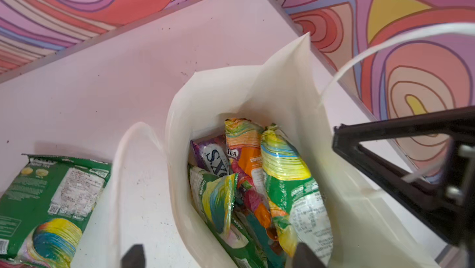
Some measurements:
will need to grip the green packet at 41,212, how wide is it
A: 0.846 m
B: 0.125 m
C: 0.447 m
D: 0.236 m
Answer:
B
